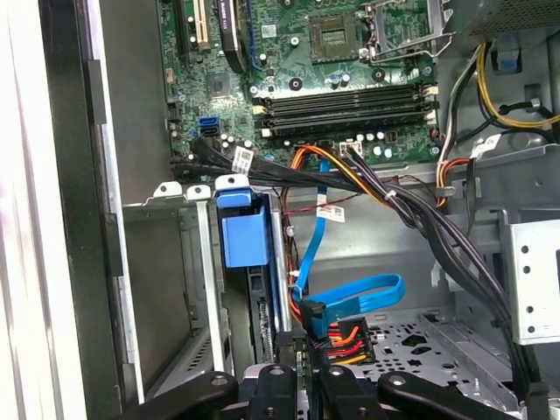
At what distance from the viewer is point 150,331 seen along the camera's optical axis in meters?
0.232

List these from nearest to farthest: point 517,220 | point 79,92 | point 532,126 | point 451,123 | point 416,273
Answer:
point 79,92
point 517,220
point 532,126
point 451,123
point 416,273

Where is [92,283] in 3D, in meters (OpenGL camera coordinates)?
(-0.091, -0.033, -0.168)

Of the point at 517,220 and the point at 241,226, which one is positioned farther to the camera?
the point at 517,220

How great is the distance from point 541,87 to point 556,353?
24.7 cm

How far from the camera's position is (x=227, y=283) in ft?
0.613

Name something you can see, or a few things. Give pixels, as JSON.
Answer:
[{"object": "blue flat cable", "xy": [350, 293]}]

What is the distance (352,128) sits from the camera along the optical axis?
0.307 metres

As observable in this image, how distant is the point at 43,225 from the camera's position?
0.352 meters

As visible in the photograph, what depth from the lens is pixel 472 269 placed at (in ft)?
0.796

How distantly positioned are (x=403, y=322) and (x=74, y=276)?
0.282 metres

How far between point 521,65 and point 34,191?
1.609 feet

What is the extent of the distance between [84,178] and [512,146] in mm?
343

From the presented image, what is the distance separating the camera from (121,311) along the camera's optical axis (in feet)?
0.570

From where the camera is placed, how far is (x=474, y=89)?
31.5cm

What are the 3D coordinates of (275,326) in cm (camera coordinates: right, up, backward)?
(-0.2, -6.1, -19.0)

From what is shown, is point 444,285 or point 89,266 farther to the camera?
point 444,285

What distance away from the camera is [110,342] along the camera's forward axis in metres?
0.168
